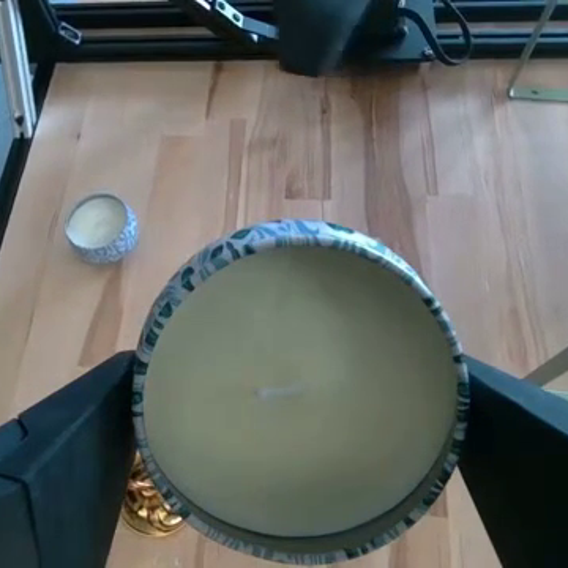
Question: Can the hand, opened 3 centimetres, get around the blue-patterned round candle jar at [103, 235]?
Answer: No

